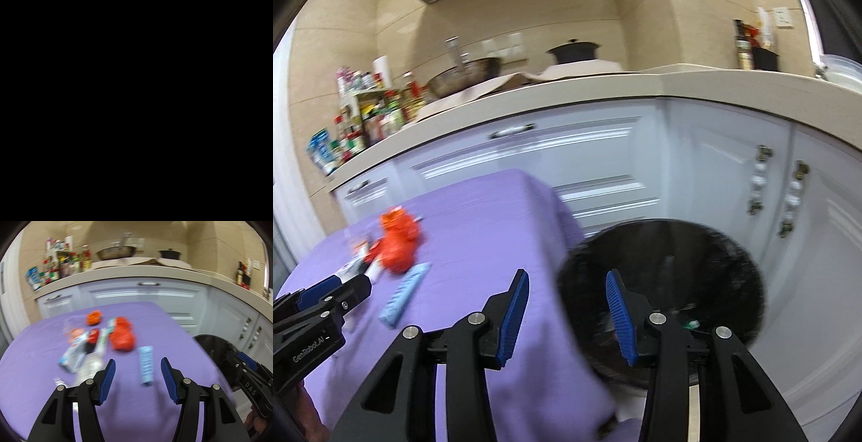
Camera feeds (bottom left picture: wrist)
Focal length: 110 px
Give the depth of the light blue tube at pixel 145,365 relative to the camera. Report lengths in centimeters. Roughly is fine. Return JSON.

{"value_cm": 17}

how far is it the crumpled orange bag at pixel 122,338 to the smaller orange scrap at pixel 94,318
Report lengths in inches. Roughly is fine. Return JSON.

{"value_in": 6}

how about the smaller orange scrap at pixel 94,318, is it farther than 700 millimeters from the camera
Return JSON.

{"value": false}

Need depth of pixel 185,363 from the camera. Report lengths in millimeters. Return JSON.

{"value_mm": 183}

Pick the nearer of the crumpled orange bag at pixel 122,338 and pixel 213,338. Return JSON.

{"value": "crumpled orange bag at pixel 122,338"}

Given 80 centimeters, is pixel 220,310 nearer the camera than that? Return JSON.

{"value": true}

